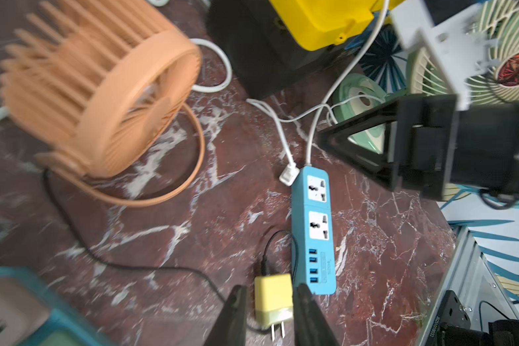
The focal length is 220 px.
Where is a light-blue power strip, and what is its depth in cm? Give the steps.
Pixel: (310, 187)
Opposite edges: (292, 230), (332, 230)
Apparent size = 332 − 292 = 40 px
Real size ≈ 5.7 cm
Distance from the camera = focal length × real size ÷ apparent size = 220 × 5.7 ÷ 40 = 31.4 cm
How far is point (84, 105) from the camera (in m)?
0.130
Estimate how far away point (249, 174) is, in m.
0.314
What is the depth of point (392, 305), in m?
0.369
